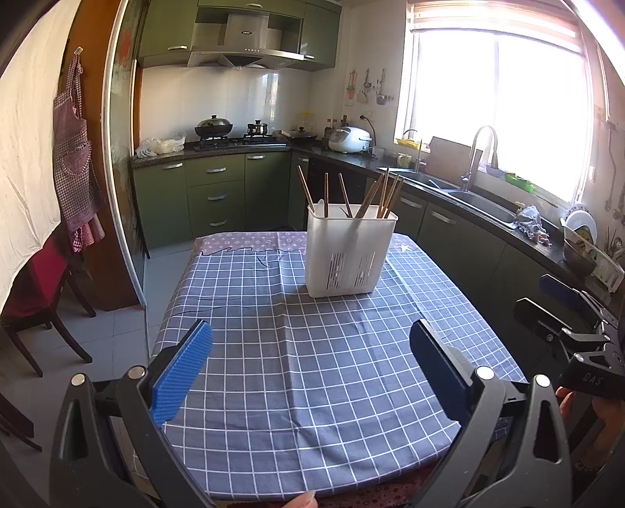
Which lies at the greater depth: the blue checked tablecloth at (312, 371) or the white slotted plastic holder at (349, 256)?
the white slotted plastic holder
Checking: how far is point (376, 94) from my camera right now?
158.4 cm
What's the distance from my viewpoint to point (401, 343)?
34.6 cm
